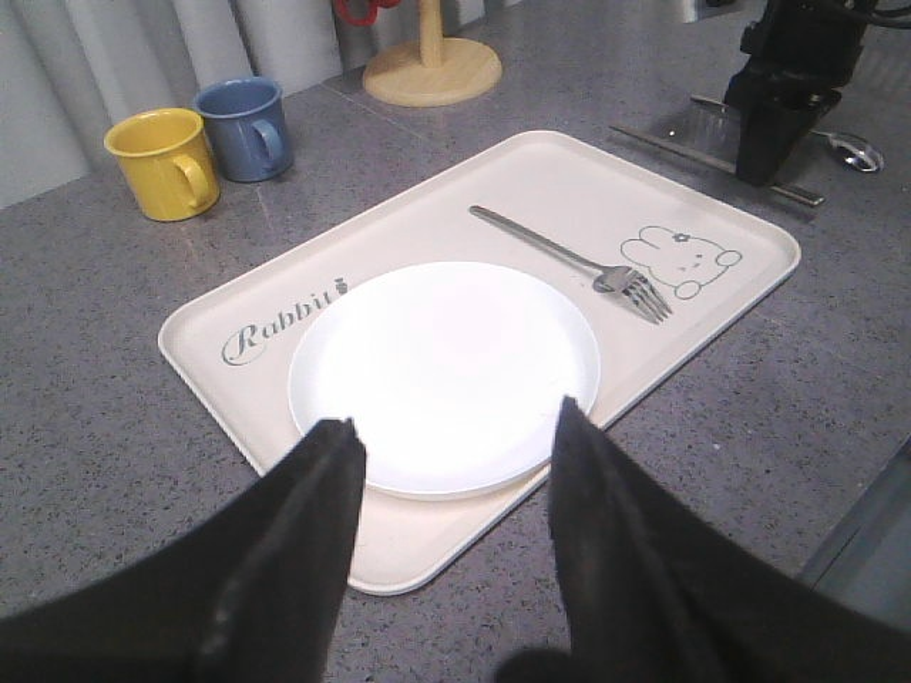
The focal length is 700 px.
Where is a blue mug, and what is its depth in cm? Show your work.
Location: (242, 113)
Edge pixels: (234, 80), (253, 181)
Size in the image = sqrt((253 - 234)^2 + (181 - 80)^2) = 103 px
Actual size ≈ 9.1 cm
Distance = focal length * actual size / size in the image = 700 * 9.1 / 103 = 61.8 cm
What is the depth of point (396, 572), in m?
0.337
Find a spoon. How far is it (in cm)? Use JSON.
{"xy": [851, 150], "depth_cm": 57.8}
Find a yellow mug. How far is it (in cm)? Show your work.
Location: (160, 148)
Edge pixels: (148, 111), (175, 220)
Size in the image = sqrt((175 - 148)^2 + (220 - 111)^2) = 112 px
Actual size ≈ 9.3 cm
Distance = focal length * actual size / size in the image = 700 * 9.3 / 112 = 58.1 cm
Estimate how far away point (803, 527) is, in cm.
34.2
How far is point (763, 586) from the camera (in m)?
0.072
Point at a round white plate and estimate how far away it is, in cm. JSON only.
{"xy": [450, 362], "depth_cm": 43.1}
